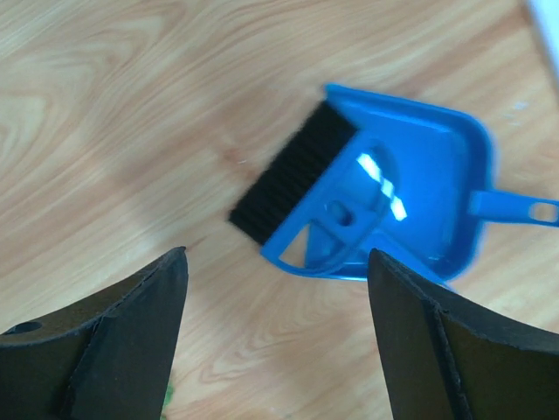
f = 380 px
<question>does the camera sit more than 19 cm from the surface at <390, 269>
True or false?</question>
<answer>false</answer>
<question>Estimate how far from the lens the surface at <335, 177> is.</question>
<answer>24.6 cm</answer>
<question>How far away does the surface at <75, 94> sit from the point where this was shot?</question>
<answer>23.4 cm</answer>
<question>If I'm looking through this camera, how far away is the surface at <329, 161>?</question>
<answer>24.8 cm</answer>
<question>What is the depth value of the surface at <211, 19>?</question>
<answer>24.0 cm</answer>
